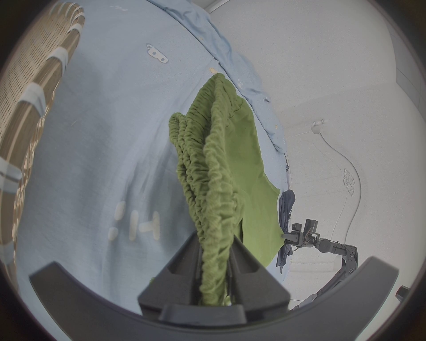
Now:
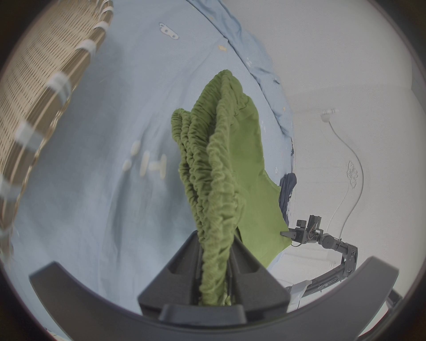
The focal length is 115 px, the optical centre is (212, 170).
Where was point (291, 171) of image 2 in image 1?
[288, 187]
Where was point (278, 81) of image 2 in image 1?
[268, 100]
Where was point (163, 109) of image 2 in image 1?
[151, 154]
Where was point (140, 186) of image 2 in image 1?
[132, 253]
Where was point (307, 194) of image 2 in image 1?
[306, 208]
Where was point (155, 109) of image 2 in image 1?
[140, 155]
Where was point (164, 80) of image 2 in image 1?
[150, 115]
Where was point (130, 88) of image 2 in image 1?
[108, 130]
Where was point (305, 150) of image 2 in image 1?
[299, 164]
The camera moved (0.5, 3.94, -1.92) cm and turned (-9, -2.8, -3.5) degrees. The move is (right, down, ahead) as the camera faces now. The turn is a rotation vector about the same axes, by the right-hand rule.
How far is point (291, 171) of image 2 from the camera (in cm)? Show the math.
Same point in image 1: (288, 187)
Lens distortion: too large to triangulate
Depth ≈ 89.7 cm
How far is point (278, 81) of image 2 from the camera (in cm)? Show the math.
Same point in image 1: (268, 100)
Lens distortion: too large to triangulate
Depth ≈ 52.8 cm
